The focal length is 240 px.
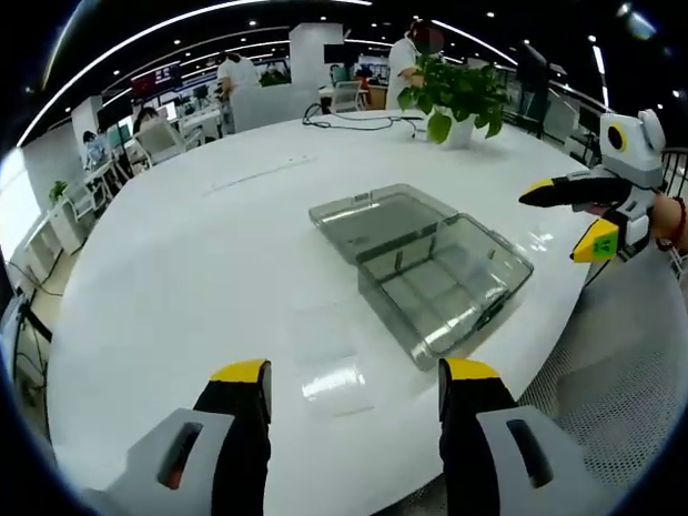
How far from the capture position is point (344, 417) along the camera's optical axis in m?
0.150

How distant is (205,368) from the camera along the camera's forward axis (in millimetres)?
175

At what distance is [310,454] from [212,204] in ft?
1.403

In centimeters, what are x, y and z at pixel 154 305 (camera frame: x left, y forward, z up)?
(24.6, 22.5, -6.1)

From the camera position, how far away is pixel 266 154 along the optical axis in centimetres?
57.7

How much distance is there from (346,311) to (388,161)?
1.308 ft

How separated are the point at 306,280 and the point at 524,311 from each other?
25.3 centimetres

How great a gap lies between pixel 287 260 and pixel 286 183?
21.5 centimetres

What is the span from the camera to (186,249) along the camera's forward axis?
301 mm

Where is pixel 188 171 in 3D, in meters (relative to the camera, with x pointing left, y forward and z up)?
(0.487, 0.573, 0.267)

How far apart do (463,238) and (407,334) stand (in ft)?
0.539

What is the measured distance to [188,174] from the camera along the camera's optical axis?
1.801ft

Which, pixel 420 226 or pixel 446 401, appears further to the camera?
pixel 420 226

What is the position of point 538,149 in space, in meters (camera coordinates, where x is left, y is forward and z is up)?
(-1.048, 0.833, 0.596)

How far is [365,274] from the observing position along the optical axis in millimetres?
202

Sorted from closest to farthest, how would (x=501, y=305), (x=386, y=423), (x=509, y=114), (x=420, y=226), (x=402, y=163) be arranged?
(x=386, y=423) < (x=501, y=305) < (x=420, y=226) < (x=402, y=163) < (x=509, y=114)

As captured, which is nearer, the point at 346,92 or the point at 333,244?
the point at 333,244

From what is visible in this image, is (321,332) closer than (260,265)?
Yes

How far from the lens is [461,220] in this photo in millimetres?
263

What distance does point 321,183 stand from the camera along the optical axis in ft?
1.375

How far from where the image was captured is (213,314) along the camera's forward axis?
0.221 metres

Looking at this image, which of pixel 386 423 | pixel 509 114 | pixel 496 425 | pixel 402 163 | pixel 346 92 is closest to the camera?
pixel 496 425

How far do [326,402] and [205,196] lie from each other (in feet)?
1.482
